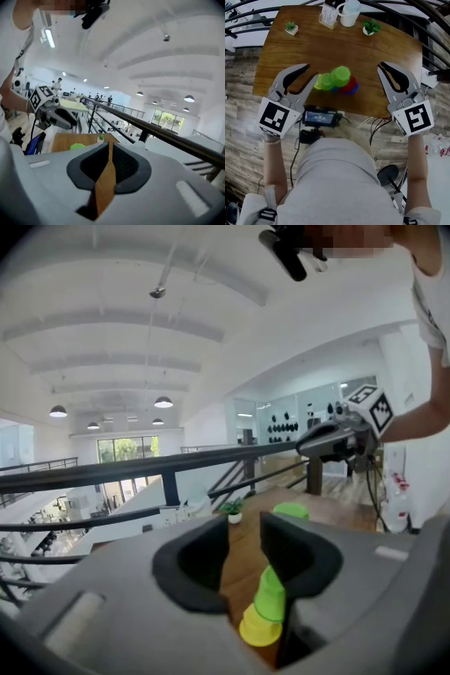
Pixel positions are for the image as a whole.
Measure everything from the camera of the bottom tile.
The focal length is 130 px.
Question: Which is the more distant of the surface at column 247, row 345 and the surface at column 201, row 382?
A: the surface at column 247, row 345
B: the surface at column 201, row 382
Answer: B

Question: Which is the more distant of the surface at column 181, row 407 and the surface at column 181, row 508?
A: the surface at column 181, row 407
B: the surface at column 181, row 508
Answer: A

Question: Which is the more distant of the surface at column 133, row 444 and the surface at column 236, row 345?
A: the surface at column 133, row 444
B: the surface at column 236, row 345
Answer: A

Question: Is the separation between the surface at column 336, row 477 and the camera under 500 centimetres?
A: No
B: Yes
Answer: B

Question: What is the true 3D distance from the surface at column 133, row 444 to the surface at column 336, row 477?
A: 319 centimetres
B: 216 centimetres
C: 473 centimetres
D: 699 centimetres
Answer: D

